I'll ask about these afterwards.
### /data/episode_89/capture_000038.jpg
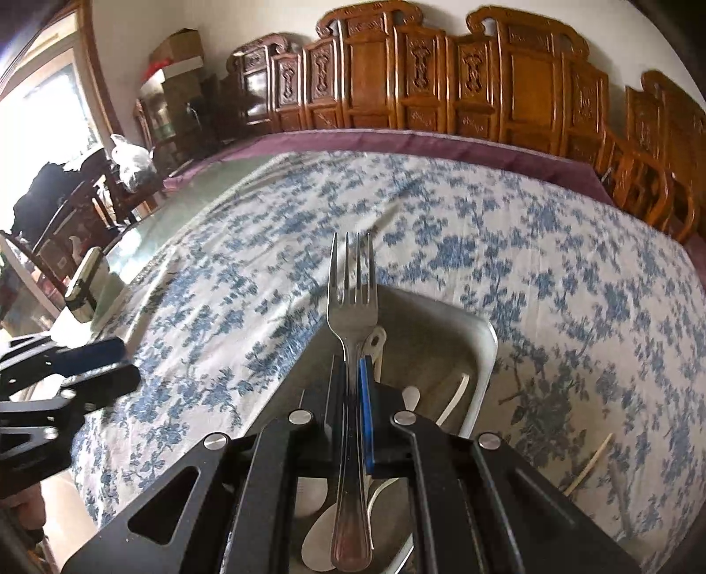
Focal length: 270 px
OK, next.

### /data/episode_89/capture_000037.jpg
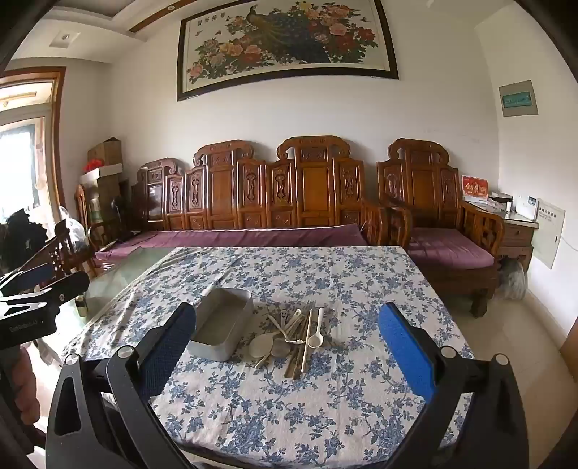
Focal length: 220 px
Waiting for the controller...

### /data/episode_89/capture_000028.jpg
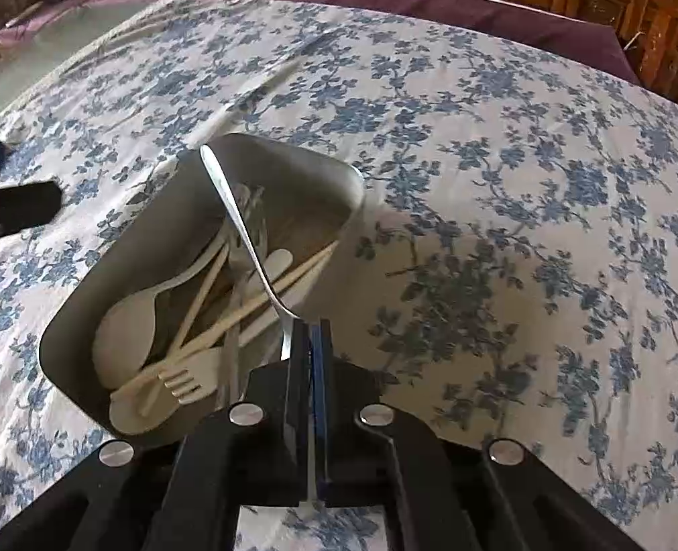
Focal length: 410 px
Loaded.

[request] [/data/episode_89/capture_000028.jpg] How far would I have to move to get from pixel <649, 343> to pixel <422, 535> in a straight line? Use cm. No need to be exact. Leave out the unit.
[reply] 29
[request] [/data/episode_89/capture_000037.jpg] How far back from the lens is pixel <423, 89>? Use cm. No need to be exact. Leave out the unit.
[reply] 117
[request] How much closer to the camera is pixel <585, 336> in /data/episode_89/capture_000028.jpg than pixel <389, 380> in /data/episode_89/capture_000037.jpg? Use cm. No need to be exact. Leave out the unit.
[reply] 8
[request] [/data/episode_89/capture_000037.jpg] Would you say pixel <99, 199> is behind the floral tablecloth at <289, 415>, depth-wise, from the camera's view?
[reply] yep
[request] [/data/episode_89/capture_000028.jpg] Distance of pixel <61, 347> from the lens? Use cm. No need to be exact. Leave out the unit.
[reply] 20
